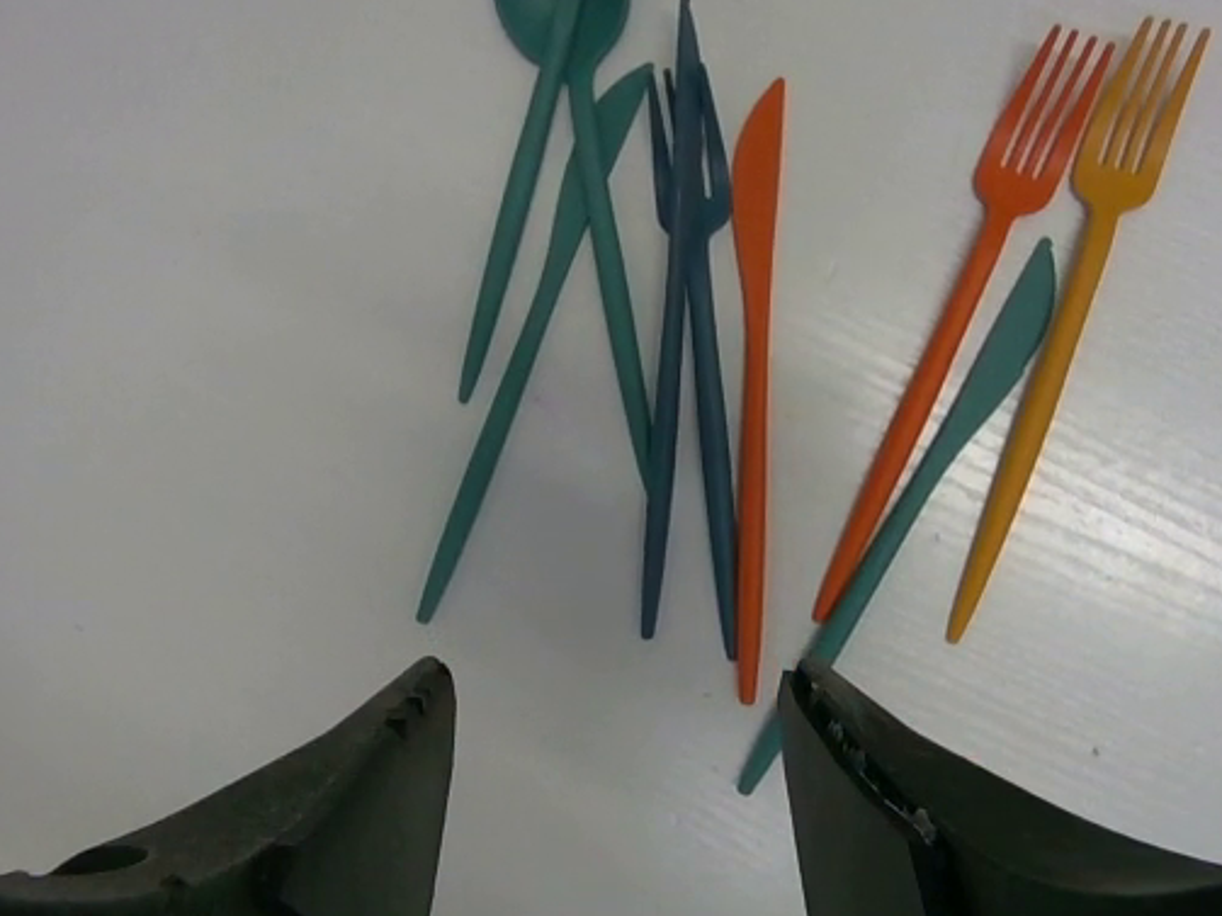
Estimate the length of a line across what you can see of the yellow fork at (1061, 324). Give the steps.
True span ~ 18.2 cm
Edge pixels: (950, 637), (1170, 21)
Span in pixels = sqrt((1170 - 950)**2 + (637 - 21)**2) = 654 px
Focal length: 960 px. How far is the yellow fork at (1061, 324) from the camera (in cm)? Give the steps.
Distance from the camera = focal length * true span / span in pixels = 960 * 18.2 / 654 = 26.7 cm
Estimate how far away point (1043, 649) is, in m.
0.284
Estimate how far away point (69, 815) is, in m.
0.356
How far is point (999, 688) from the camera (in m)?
0.288
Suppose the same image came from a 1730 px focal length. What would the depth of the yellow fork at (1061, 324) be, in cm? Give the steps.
Distance from the camera = focal length * true span / span in pixels = 1730 * 18.2 / 654 = 48.1 cm
